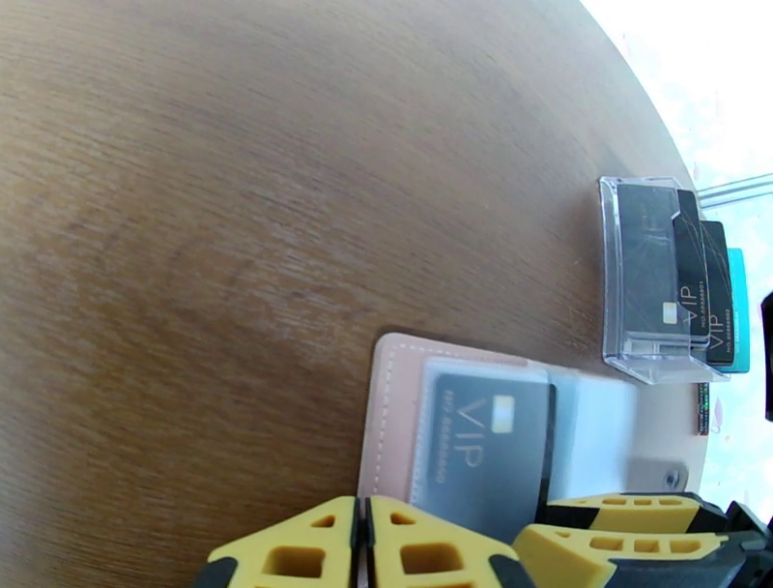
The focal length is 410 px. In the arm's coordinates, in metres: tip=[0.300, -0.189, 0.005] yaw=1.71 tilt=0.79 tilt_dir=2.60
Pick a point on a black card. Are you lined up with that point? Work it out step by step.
Black card: pixel (688, 235)
Spot straight below the gripper: (371, 500)
Gap right in the image: about 0.170 m
Gap up in the image: about 0.092 m
Image right, in the arm's axes = (cos(yaw), sin(yaw)) = (cos(1.71), sin(1.71)) = (-0.139, 0.990)
Image up, in the arm's axes = (-sin(yaw), cos(yaw)) = (-0.990, -0.139)
Move = gap right * image right + gap up * image up = 0.170 * (-0.139, 0.990) + 0.092 * (-0.990, -0.139) = (-0.115, 0.156) m
Goal = tip + move = (0.300, -0.189) + (-0.115, 0.156) = (0.185, -0.033) m
Length of the move = sqrt((-0.115)^2 + 0.156^2) = 0.194 m
Lined up (within 0.02 m)? 0.194 >= 0.02, so no
